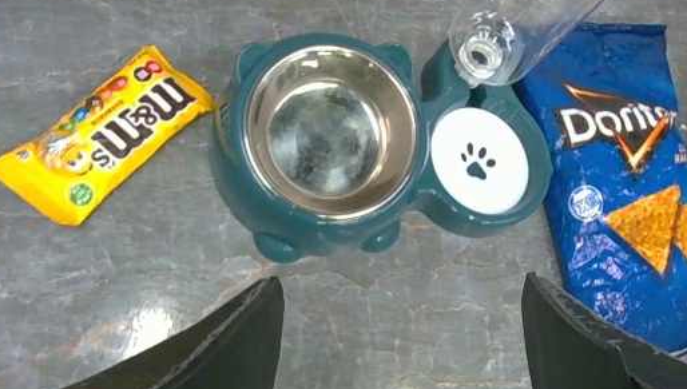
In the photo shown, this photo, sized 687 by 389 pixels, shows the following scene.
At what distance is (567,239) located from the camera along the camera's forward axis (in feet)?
1.502

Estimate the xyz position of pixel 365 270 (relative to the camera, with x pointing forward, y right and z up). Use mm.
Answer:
(440, 18, -58)

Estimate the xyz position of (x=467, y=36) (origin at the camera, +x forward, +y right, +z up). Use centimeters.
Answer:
(40.2, 8.8, 11.1)

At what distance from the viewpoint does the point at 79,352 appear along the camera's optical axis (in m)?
0.389

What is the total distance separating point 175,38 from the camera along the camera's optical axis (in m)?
0.460

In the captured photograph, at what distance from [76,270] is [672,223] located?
1.503 ft

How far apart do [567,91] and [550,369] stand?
1.381 ft

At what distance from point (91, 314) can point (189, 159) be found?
4.89 inches

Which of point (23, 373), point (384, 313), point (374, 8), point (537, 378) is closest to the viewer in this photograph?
point (537, 378)

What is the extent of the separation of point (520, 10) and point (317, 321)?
253 millimetres

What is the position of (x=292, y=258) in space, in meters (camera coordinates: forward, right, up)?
(0.426, -0.036, -0.047)

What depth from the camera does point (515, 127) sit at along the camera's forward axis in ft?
1.552

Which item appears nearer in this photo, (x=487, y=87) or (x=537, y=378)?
(x=537, y=378)

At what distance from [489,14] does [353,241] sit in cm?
17.6

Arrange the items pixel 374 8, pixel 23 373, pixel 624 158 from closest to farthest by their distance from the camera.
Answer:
1. pixel 23 373
2. pixel 624 158
3. pixel 374 8

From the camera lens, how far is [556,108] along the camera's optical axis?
0.473 metres

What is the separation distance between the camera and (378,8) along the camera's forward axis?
1.655 ft

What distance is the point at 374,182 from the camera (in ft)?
1.346

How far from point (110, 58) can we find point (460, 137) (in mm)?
269

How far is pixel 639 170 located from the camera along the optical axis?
1.519ft

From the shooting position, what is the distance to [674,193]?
0.464m

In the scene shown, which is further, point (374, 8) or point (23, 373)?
point (374, 8)

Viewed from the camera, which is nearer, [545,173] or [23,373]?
[23,373]
